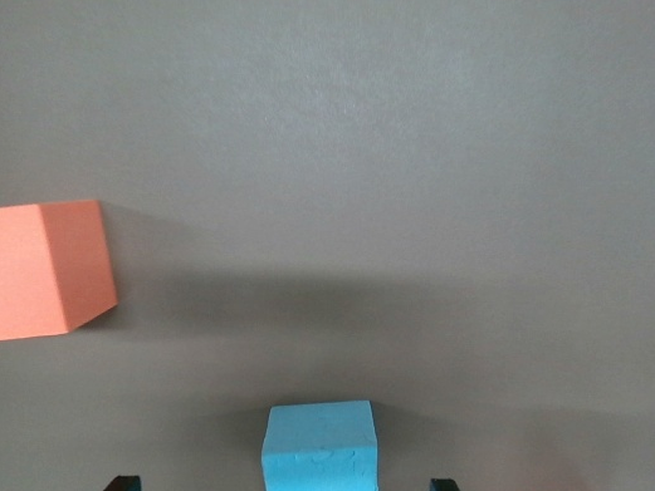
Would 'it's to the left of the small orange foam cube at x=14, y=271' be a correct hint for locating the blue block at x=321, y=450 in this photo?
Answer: no
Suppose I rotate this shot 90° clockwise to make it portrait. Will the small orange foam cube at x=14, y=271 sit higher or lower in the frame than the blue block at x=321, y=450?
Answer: higher
